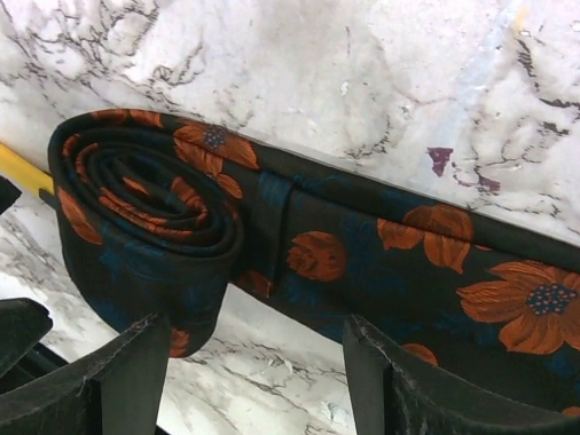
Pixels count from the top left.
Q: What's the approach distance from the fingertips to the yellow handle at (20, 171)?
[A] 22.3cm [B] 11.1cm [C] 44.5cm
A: B
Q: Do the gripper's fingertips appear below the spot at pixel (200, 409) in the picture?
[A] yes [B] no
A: B
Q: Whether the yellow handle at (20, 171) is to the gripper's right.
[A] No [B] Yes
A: A
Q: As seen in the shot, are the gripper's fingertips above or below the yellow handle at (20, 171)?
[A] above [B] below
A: B
